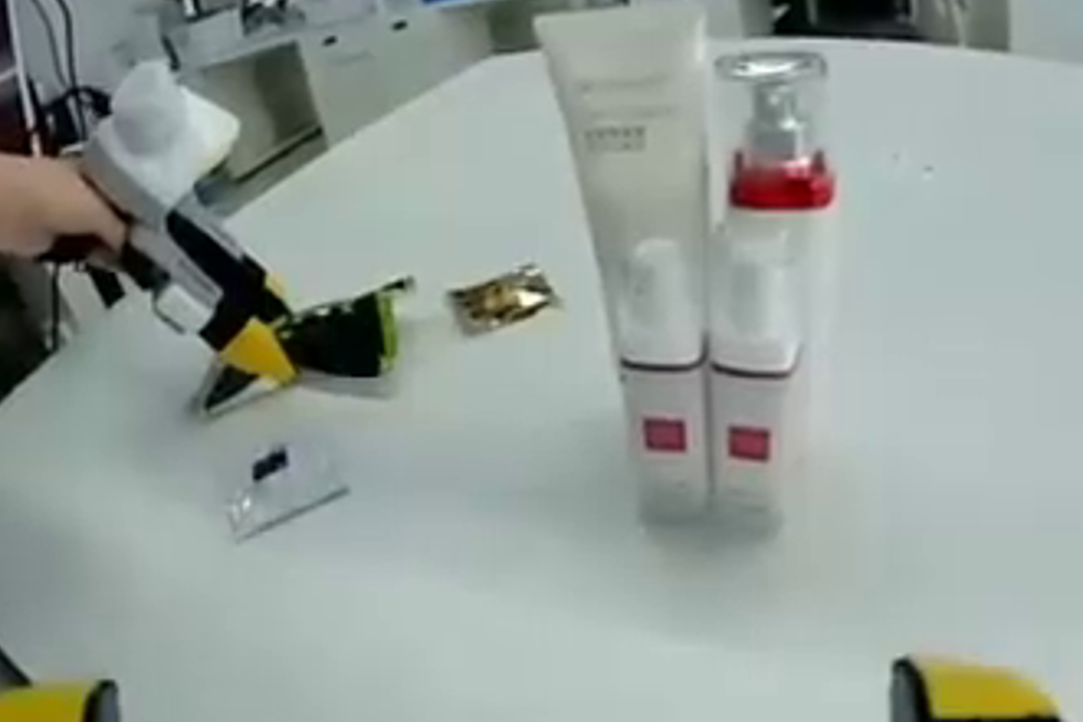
[INFO] object width the short white bottle seen at (658, 310): 28 millimeters
